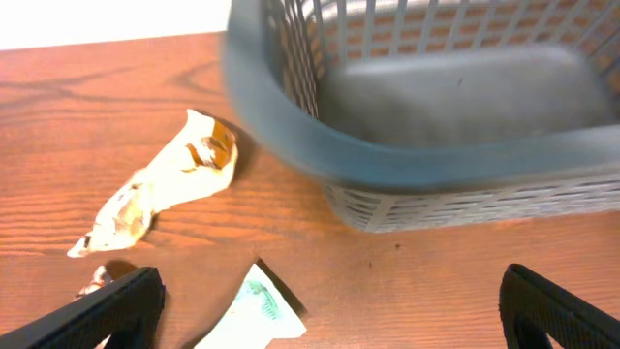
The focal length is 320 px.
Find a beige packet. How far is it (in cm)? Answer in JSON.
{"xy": [188, 173], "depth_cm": 34.9}
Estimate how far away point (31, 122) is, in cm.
45.5
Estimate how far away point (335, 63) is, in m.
0.404
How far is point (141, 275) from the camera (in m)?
0.086
